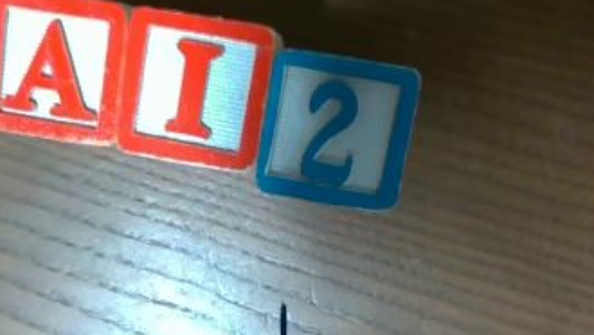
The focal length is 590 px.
Input: From this vantage point, how far off is the spot at [474, 265] in centimetres?
Output: I'd say 15.4cm.
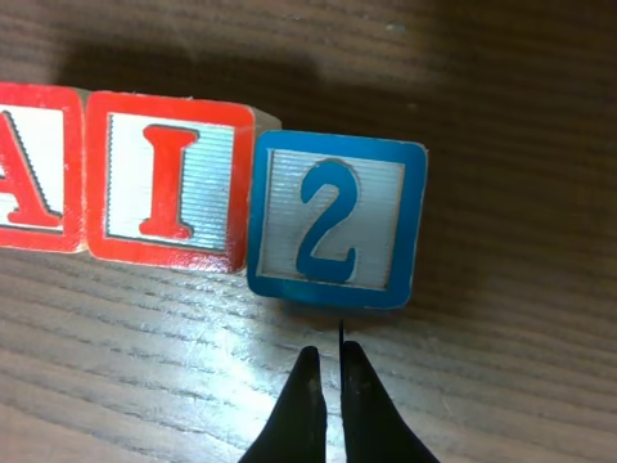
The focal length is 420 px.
Input: From this vantage point, how far off is the spot at [44, 383] in centimetres?
Output: I'd say 12.0cm.
